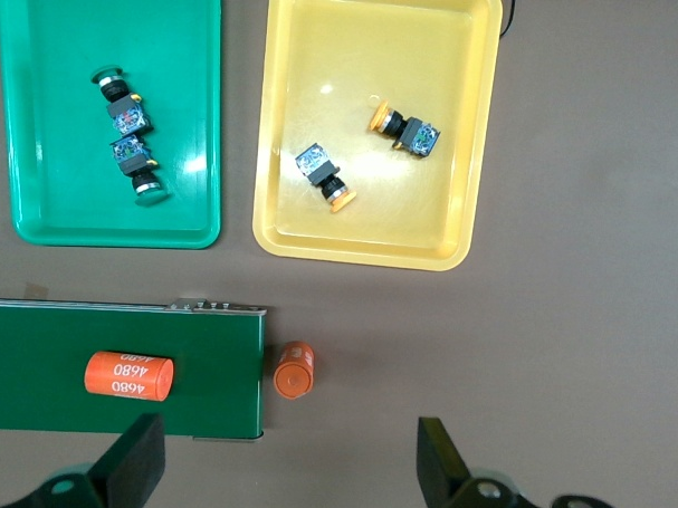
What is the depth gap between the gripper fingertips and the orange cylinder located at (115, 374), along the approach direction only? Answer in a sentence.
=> The along-axis distance from the fingertips to the orange cylinder located at (115, 374) works out to 30.4 cm.
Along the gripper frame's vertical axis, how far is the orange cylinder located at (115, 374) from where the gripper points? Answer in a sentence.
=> The TCP, moving up or down in the tool frame to center on the orange cylinder located at (115, 374), needs to go 9.1 cm down.
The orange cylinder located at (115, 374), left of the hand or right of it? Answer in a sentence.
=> Aligning the TCP with the orange cylinder located at (115, 374) requires a shift to the left.
